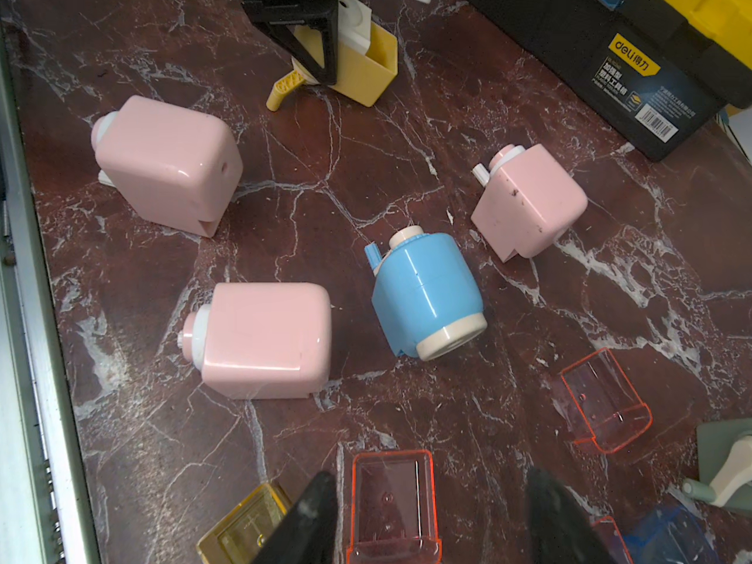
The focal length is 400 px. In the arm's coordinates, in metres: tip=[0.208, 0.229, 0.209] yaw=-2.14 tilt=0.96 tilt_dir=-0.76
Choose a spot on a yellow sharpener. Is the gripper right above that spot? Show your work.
Yellow sharpener: at (366, 68)
Spot straight below the gripper: (357, 483)
Offset right in the picture ≈ -0.024 m (measured in the arm's xy plane; from this camera angle, the point appears right of the landing spot)
Offset up in the picture ≈ 0.309 m
Picture right, in the arm's axes = (cos(yaw), sin(yaw)) = (cos(-2.14), sin(-2.14)) = (-0.539, -0.842)
Picture up, in the arm's axes = (-sin(yaw), cos(yaw)) = (0.842, -0.539)
Move = offset right * picture right + offset up * picture up = -0.024 * (-0.539, -0.842) + 0.309 * (0.842, -0.539) = (0.273, -0.146) m
New position = tip + move = (0.208, 0.229) + (0.273, -0.146) = (0.481, 0.083) m
Length of the move = sqrt(0.273^2 + (-0.146)^2) = 0.310 m
Lined up (within 0.02 m)? 0.310 >= 0.02, so no
